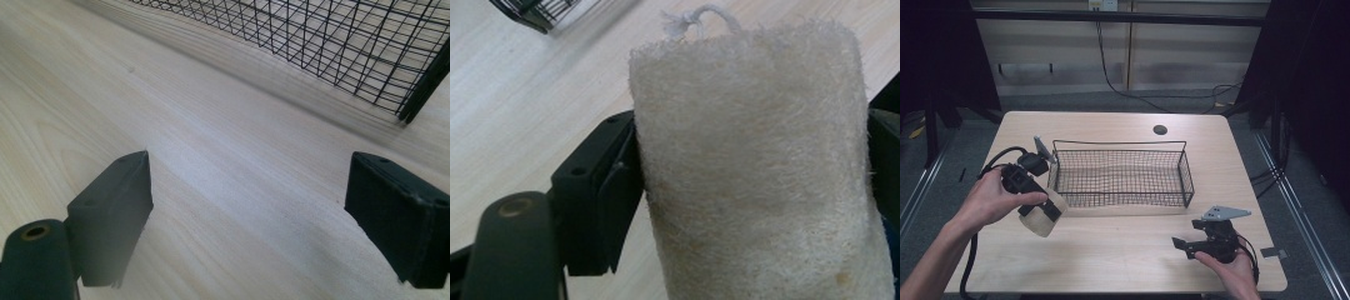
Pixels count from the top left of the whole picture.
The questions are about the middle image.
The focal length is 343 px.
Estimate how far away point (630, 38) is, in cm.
22.9
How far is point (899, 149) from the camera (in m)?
0.080
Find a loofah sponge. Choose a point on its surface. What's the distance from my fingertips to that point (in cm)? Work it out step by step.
Where the fingertips would meet: at (751, 133), depth ≈ 11.4 cm
Loofah sponge: at (758, 165), depth ≈ 7.4 cm
Ahead = object depth - fingertip depth = 7.4 - 11.4 = -4.0 cm
Right of the fingertips ≈ -0.2 cm
Down from the fingertips ≈ 0.4 cm
Straight-line distance = √(ahead² + right² + down²) = √((-4.0)² + (-0.2)² + 0.4²) = 4.0 cm
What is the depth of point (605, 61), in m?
0.226
